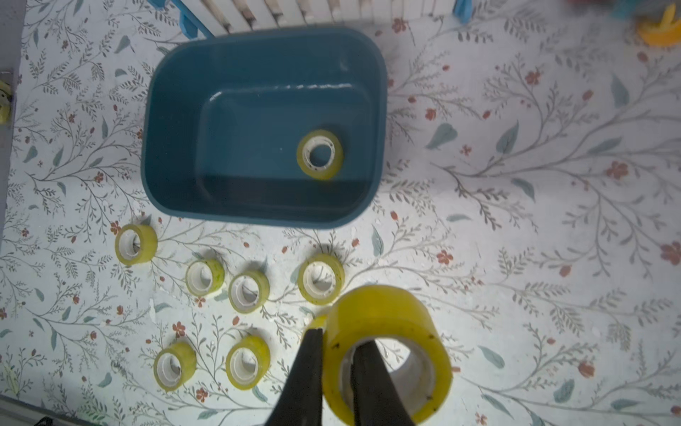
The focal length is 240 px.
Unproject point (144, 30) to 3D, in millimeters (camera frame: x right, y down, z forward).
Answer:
(-280, -241, 344)

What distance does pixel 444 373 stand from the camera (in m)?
0.08

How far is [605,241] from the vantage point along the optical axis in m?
0.21

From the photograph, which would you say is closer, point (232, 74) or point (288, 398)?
point (288, 398)

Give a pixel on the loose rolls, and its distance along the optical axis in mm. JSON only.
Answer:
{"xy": [138, 251], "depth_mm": 303}

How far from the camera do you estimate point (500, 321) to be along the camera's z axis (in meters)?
0.23

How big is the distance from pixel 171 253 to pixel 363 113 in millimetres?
296

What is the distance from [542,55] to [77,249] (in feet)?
2.06

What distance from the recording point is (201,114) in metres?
0.30

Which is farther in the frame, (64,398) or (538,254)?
(64,398)

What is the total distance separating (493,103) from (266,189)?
25.8 centimetres

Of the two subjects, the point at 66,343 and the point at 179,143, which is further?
the point at 66,343

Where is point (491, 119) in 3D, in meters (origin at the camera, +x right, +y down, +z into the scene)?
(0.155, -0.083, 0.238)

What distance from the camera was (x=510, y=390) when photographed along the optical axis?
0.22m

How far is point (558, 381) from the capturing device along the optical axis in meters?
0.21

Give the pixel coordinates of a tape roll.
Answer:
[383, 313]

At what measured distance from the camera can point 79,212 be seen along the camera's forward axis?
0.35 meters

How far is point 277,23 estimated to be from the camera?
27.0cm

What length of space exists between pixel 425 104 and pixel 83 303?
51.9cm
